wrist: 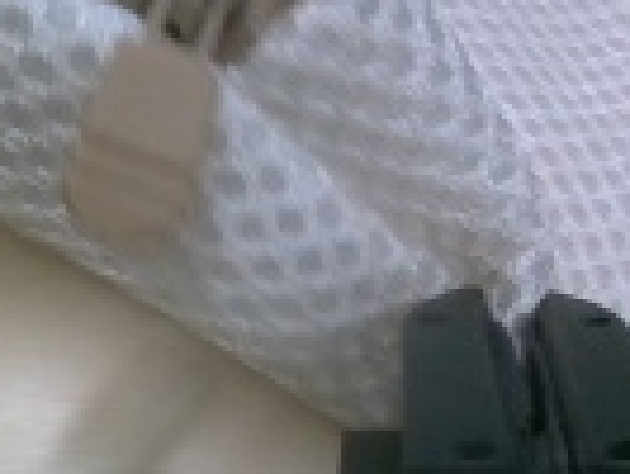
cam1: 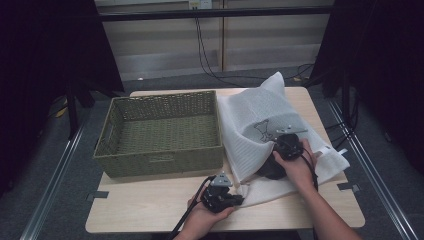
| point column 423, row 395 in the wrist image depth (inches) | 3 |
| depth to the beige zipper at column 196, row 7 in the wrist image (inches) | 4 |
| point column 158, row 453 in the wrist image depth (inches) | 4 |
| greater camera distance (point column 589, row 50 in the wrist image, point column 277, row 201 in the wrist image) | point column 589, row 50 in the wrist image |
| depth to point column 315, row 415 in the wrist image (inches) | 4 |
